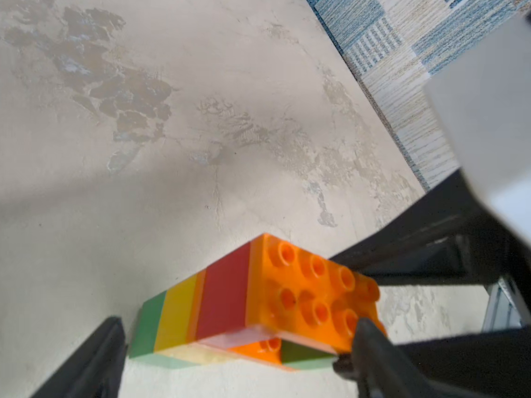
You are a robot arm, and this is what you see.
The green brick @ (x=300, y=356): lateral and vertical shift needed to align the TCP? A rough figure will do.
In the wrist camera view, aligning the jaws with the green brick @ (x=300, y=356) takes a move of 1 inch right and 2 inches down.
How far ahead of your fingertips is the green brick @ (x=300, y=356), counting only the way the gripper faces? A rough figure will do.
For the fingertips to be even with the green brick @ (x=300, y=356), the arm must advance 1 inch.
